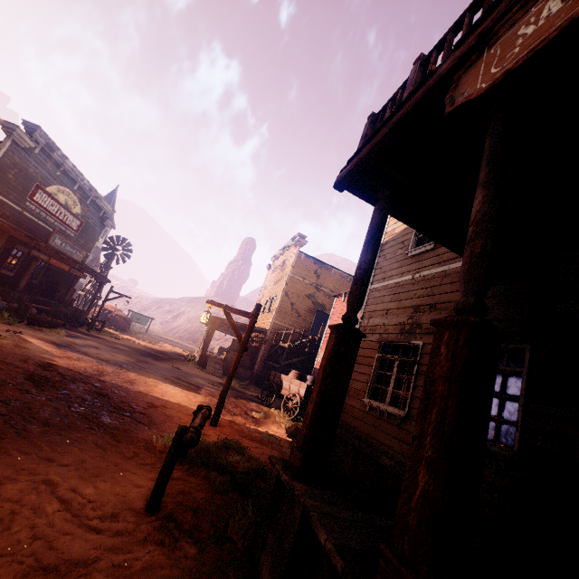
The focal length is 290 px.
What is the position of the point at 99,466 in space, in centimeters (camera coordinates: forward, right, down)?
(378, -247, 231)

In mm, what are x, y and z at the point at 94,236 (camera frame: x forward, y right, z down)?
(22250, -14984, -4068)

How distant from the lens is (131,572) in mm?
2410

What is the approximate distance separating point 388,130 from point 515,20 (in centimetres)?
132

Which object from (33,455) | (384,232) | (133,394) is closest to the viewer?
(33,455)

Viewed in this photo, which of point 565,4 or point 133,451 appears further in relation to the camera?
point 133,451

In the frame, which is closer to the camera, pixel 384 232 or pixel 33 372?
pixel 33 372

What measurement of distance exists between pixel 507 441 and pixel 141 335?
3613 centimetres

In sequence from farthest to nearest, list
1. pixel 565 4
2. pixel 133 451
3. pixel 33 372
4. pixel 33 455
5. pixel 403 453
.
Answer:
pixel 33 372 > pixel 403 453 > pixel 133 451 > pixel 33 455 > pixel 565 4

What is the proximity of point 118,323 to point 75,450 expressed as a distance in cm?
2802

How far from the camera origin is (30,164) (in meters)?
15.0

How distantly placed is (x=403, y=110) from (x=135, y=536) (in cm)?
495

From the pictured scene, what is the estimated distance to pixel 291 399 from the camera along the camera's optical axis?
41.5 ft

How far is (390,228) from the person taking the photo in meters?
9.09

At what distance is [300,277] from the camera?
77.8 feet

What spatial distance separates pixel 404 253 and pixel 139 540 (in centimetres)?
759

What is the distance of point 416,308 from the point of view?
6539 mm

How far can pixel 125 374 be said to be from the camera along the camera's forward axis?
9.91 metres

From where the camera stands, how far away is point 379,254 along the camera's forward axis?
9055mm

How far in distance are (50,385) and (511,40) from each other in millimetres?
8607

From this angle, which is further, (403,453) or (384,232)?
(384,232)

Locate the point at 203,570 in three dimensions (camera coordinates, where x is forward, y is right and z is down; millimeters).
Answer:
(2674, -798, 2594)

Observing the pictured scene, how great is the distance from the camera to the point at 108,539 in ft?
8.66
